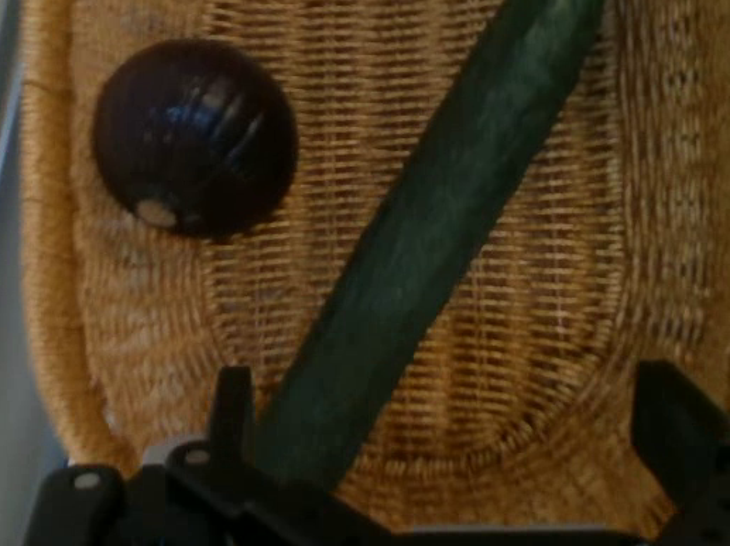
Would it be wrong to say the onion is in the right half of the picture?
yes

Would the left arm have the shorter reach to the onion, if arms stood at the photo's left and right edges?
yes

